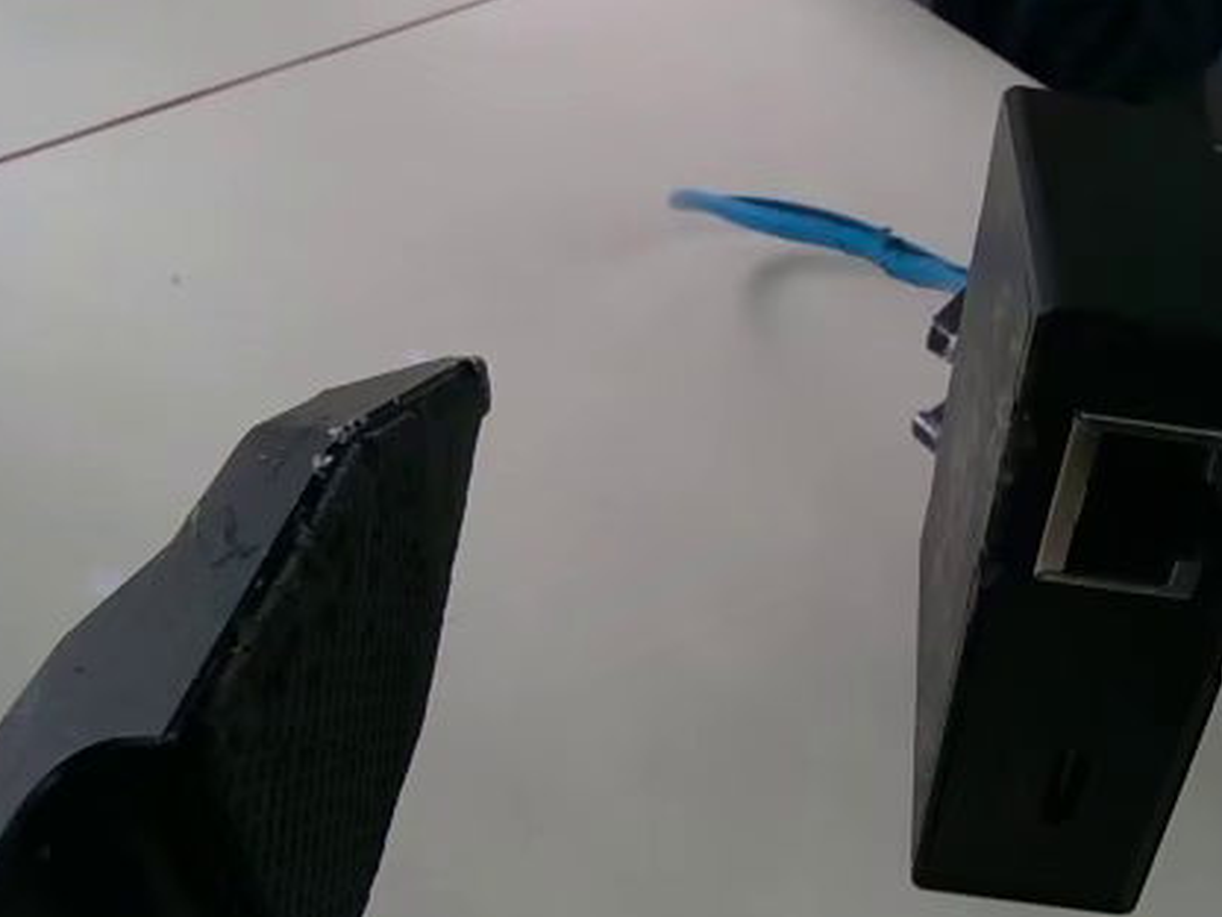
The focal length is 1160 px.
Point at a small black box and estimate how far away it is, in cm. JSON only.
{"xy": [1141, 362], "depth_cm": 8.3}
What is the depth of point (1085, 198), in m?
0.096
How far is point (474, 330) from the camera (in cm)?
31.0
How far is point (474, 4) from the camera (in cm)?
45.9
